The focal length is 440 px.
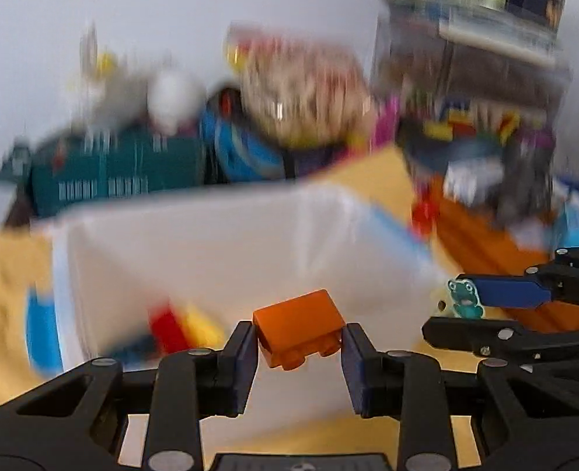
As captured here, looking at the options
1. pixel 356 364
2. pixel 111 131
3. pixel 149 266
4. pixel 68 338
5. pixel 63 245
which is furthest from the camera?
pixel 111 131

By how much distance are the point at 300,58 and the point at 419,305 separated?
1.699ft

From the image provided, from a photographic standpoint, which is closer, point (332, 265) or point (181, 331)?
point (181, 331)

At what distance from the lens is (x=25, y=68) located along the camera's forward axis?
0.597 meters

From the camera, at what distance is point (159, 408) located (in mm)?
77

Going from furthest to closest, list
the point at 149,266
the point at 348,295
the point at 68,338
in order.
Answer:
the point at 348,295
the point at 149,266
the point at 68,338

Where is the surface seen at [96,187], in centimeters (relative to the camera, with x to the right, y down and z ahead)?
(-26.9, -6.6, 56.4)

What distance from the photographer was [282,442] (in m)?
0.304

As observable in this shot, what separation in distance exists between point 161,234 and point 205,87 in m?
0.463

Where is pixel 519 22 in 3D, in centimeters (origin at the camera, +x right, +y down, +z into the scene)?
(33.2, -31.0, 51.5)

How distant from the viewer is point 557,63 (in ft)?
1.792

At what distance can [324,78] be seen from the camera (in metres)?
0.644

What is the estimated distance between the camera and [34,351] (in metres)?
0.229

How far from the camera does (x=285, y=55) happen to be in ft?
2.217

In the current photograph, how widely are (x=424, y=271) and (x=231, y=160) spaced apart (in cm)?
40.1

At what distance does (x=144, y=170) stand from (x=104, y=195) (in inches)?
2.65

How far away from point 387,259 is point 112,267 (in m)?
0.231

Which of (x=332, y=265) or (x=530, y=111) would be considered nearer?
(x=332, y=265)

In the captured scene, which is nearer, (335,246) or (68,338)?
(68,338)

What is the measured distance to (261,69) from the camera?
2.197 ft

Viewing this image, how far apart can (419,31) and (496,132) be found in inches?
8.63

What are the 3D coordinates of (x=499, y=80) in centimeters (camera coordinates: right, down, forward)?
(35.1, -25.9, 63.7)

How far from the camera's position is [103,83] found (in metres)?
0.528
